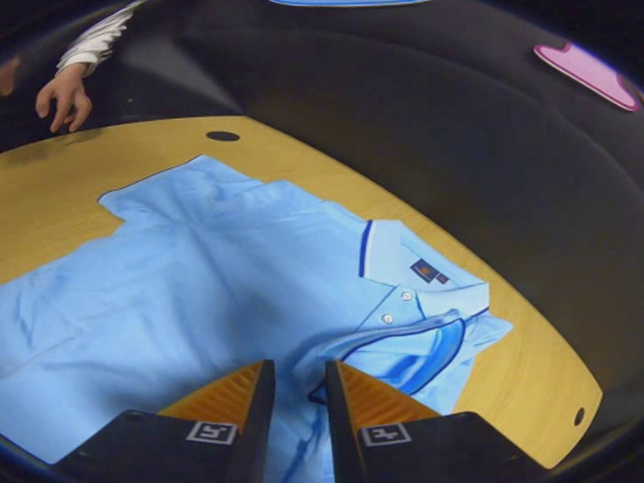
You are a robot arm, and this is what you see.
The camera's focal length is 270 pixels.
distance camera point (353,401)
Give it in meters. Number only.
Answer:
0.091
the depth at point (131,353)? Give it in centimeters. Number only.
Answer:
11.6
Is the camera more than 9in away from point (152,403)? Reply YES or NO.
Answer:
NO
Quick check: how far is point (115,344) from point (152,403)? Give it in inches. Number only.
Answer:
2.0
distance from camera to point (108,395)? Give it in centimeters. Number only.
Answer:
8.5
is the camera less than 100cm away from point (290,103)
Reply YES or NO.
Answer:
YES
